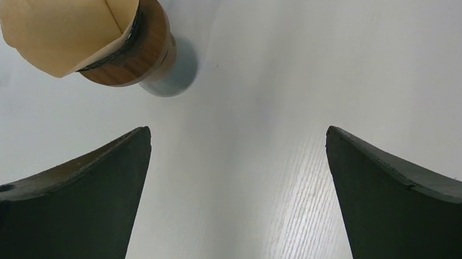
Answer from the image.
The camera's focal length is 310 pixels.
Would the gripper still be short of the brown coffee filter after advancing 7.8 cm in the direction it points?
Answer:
Yes
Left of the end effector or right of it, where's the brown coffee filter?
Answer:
Left
